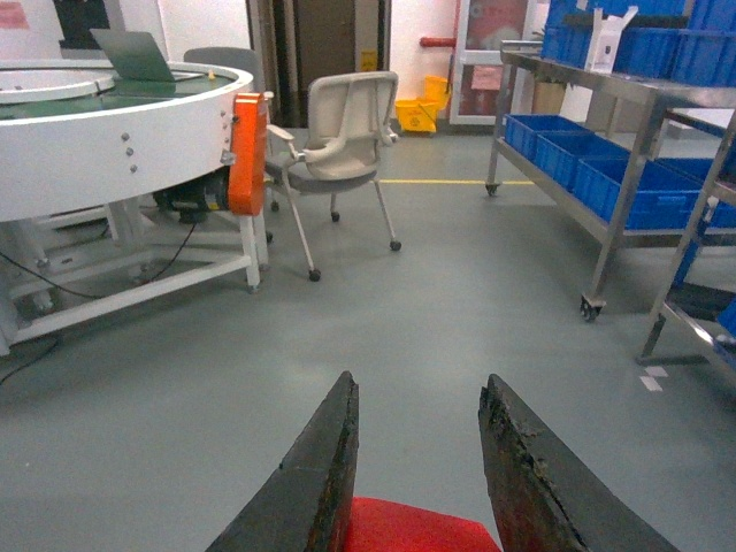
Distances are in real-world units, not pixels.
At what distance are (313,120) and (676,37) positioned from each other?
55.59 inches

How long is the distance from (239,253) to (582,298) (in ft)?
4.773

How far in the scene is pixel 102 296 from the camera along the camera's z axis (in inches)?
77.19

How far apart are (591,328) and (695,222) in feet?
1.944

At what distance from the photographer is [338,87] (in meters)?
1.761

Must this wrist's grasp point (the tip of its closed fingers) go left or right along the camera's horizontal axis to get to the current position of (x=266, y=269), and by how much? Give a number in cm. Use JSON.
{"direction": "left", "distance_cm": 51.8}

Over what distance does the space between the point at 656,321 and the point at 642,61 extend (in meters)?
1.090

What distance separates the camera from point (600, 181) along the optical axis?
71.97 inches

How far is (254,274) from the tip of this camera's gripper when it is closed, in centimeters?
197.7

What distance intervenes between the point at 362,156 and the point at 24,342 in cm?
153.0

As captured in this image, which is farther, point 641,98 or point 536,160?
point 536,160

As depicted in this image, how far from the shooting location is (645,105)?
1.475 metres

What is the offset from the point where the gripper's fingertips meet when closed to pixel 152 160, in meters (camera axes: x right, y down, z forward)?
(-0.656, -0.400, 1.252)

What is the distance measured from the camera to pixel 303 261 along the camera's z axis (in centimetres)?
228.3

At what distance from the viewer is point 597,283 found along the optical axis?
1.804m

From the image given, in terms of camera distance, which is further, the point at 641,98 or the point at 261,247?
the point at 261,247

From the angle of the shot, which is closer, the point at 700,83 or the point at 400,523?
the point at 400,523

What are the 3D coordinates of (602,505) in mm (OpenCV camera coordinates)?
(32, 31, 65)

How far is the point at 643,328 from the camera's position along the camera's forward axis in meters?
1.850

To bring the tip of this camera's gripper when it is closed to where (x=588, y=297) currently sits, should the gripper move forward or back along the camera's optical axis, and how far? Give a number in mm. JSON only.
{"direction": "forward", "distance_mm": 1749}

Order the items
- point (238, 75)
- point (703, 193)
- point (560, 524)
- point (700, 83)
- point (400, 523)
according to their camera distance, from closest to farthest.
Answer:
point (560, 524), point (400, 523), point (703, 193), point (700, 83), point (238, 75)

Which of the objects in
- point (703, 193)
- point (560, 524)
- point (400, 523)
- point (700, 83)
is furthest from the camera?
point (700, 83)

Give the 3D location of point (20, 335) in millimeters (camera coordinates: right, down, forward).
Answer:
(-1131, 150, 1483)

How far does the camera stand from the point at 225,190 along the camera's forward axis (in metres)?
1.652

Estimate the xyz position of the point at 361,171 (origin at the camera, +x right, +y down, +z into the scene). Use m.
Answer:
(-0.050, -0.522, 2.069)

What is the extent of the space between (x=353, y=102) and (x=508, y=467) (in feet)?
6.303

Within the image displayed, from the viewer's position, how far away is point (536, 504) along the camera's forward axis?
7.2 cm
